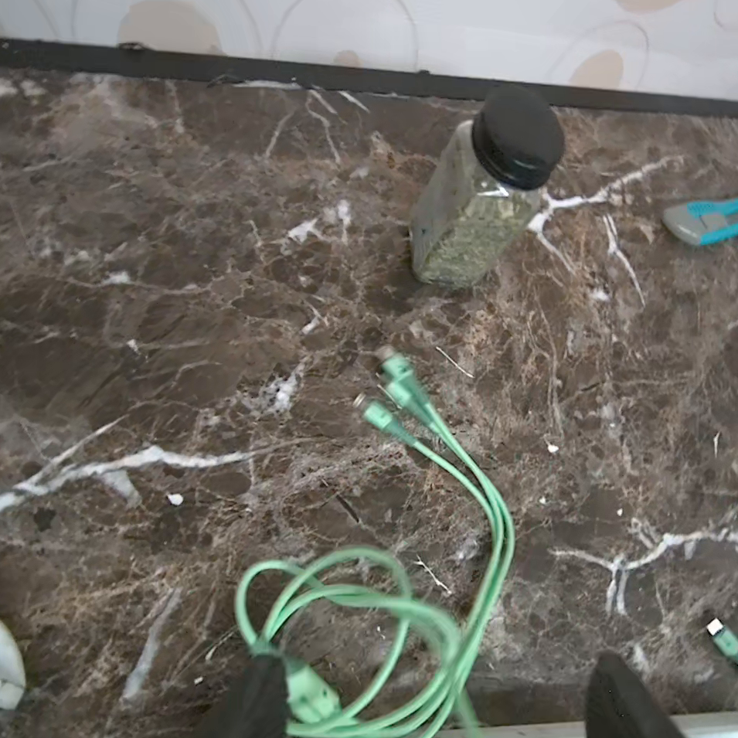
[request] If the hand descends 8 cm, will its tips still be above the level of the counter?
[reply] Yes
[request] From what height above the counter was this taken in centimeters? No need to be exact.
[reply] 27
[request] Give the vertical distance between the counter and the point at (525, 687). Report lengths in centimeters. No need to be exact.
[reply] 0
